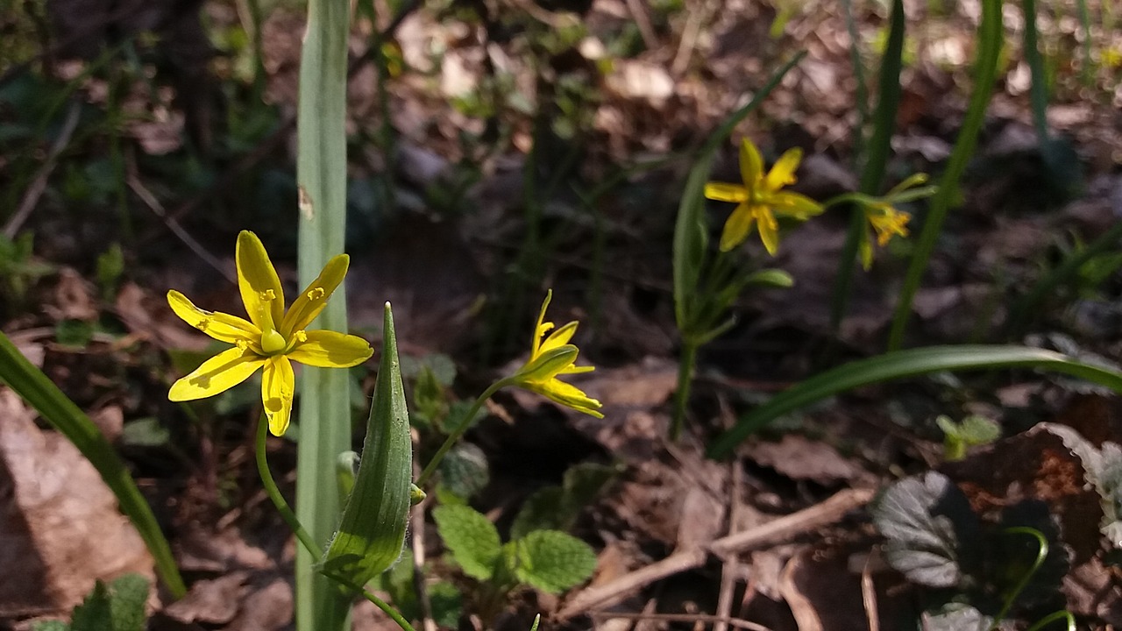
Does the open yellow flower at pixel column 266, row 334 fit in 7 centimetres of space side to side? (Y/N) Y
Compute the real length of the green lance-shaped leaf at pixel column 379, row 480. 3.3 centimetres
How far does the camera sit from the green lance-shaped leaf at pixel column 379, row 480? 9.9 centimetres
